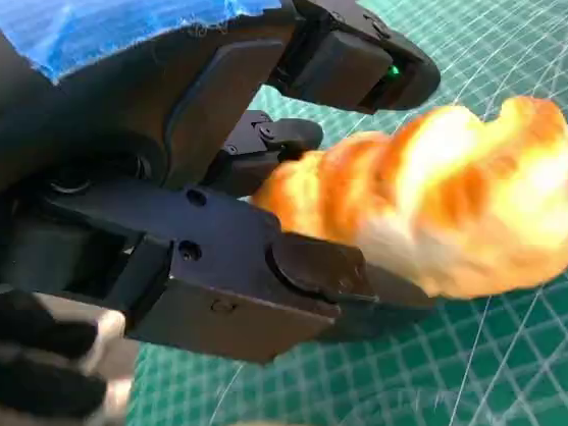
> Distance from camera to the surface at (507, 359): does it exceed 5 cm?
yes
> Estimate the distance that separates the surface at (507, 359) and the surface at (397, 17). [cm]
I get 24.7 cm.
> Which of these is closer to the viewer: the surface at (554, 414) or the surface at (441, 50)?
The surface at (554, 414).
